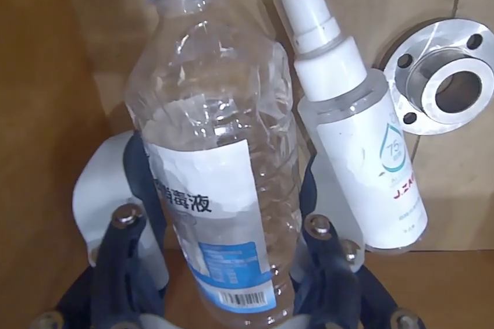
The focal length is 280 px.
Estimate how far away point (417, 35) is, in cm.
11.9
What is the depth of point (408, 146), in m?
0.149
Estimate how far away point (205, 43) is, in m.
0.083
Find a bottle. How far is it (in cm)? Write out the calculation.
Pixel: (346, 107)
Endpoints: (307, 128), (392, 102)
Span in the image = sqrt((392 - 307)^2 + (128 - 102)^2) = 89 px
Actual span: about 3.6 cm
Depth = focal length * actual span / span in the image = 280 * 3.6 / 89 = 11.3 cm
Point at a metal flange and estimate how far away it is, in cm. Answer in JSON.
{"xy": [444, 75], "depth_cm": 11.9}
